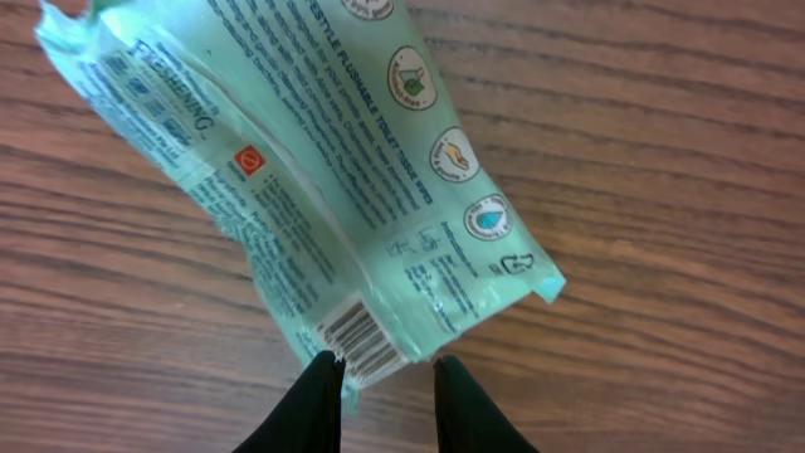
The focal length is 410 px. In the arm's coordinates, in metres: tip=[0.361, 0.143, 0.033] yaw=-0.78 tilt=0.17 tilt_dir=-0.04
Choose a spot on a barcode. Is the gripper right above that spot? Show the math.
Barcode: pixel (354, 334)
Going straight down, the gripper lands at: (387, 315)
Offset right in the image ≈ -0.010 m
Offset up in the image ≈ -0.006 m
Image right, in the arm's axes = (cos(yaw), sin(yaw)) = (cos(-0.78), sin(-0.78)) = (0.711, -0.703)
Image up, in the arm's axes = (-sin(yaw), cos(yaw)) = (0.703, 0.711)
Move = offset right · image right + offset up · image up = -0.010 · (0.711, -0.703) + (-0.006) · (0.703, 0.711) = (-0.011, 0.003) m
New position = tip + move = (0.361, 0.143) + (-0.011, 0.003) = (0.350, 0.146) m
Distance to move = √((-0.011)² + 0.003²) = 0.011 m
Lined up (within 0.02 m)? 0.011 < 0.02, so yes
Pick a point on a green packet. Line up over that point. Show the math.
Green packet: pixel (274, 96)
Going straight down, the gripper lands at: (387, 315)
Offset right in the image ≈ -0.027 m
Offset up in the image ≈ 0.062 m
Image right, in the arm's axes = (cos(yaw), sin(yaw)) = (cos(-0.78), sin(-0.78)) = (0.711, -0.703)
Image up, in the arm's axes = (-sin(yaw), cos(yaw)) = (0.703, 0.711)
Move = offset right · image right + offset up · image up = -0.027 · (0.711, -0.703) + 0.062 · (0.703, 0.711) = (0.024, 0.063) m
New position = tip + move = (0.361, 0.143) + (0.024, 0.063) = (0.385, 0.206) m
Distance to move = √(0.024² + 0.063²) = 0.067 m
Already lined up (within 0.02 m)? 0.067 ≥ 0.02, so no
